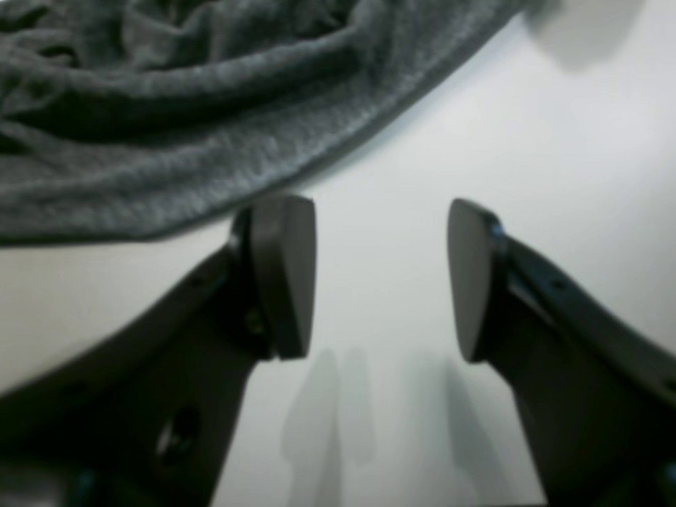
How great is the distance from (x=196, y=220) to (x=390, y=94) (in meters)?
0.111

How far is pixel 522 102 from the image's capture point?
198mm

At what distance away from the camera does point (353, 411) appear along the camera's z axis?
0.587 feet

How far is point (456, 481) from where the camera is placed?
0.180 meters

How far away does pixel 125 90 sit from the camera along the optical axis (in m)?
0.174

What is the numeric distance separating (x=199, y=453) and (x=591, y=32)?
270 mm

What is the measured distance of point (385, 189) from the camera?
18.9 centimetres

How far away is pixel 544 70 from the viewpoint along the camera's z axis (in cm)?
20.0

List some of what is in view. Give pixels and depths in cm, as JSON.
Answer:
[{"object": "shirt", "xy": [140, 105], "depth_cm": 17.6}]

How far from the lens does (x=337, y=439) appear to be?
6.98 inches

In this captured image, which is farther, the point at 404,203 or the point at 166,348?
the point at 404,203

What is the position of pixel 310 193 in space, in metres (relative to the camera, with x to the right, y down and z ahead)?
(-0.012, -0.028, 0.185)

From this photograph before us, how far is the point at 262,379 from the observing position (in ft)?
0.582

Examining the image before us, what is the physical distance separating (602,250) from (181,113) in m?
0.222

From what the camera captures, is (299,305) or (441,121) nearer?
(299,305)

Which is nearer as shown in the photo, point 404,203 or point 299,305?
point 299,305

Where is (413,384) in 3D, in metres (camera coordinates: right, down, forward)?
(0.037, 0.063, 0.182)

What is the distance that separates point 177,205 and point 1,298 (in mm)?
78
